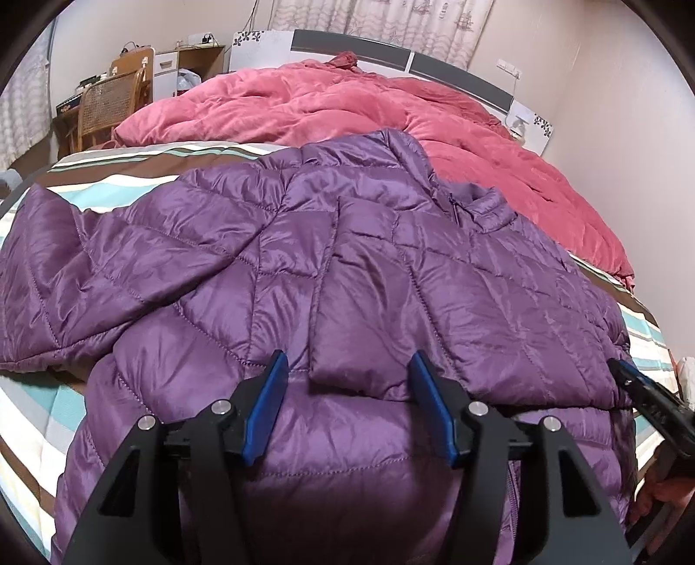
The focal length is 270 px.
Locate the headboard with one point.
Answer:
[391, 48]

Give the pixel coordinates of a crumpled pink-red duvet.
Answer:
(391, 109)

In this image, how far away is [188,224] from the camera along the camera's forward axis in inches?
5.25

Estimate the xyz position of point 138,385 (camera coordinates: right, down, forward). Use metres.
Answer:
(-0.082, 0.036, 0.075)

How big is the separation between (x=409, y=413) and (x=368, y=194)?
145 mm

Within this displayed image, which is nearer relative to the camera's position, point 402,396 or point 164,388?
point 164,388

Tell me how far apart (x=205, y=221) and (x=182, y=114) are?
0.466 meters

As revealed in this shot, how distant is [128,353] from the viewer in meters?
0.081

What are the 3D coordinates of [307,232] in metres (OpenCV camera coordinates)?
(-0.023, -0.035, 0.150)

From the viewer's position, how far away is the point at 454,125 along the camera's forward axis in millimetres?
586

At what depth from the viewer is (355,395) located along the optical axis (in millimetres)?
98

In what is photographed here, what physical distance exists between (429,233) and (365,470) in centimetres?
14.2

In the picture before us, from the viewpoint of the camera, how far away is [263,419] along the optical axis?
0.074m

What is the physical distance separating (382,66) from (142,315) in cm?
221.6

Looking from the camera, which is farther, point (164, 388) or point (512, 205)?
point (512, 205)

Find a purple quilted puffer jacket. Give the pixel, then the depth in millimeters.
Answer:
(348, 270), 128 millimeters

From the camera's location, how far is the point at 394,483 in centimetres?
7.5

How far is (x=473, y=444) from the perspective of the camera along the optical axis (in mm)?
58

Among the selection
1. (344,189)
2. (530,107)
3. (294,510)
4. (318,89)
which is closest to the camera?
(294,510)

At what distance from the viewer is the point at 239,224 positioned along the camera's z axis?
141 millimetres

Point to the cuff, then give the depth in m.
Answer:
[361, 374], 0.097 m
